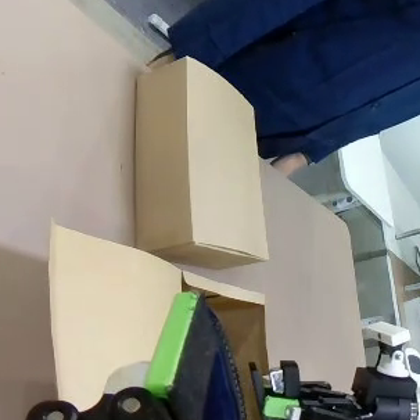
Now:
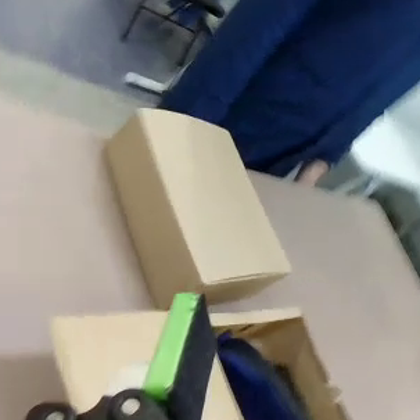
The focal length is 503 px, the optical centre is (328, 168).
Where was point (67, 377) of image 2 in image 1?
[57, 290]
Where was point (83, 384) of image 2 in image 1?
[70, 302]
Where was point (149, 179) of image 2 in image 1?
[172, 125]
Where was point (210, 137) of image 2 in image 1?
[236, 107]
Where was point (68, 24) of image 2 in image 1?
out of view
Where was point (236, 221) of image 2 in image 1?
[236, 193]
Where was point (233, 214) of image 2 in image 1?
[236, 186]
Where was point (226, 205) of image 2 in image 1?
[232, 176]
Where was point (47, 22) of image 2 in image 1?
out of view
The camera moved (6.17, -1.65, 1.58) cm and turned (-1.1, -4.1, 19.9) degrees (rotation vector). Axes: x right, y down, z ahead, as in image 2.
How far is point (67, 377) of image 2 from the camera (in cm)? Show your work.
Same point in image 1: (57, 290)
Lens distortion: too large to triangulate
Depth by eye ≈ 31.1 cm
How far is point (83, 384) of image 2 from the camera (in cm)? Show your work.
Same point in image 1: (70, 302)
Lens distortion: too large to triangulate
Depth by eye ≈ 32.0 cm
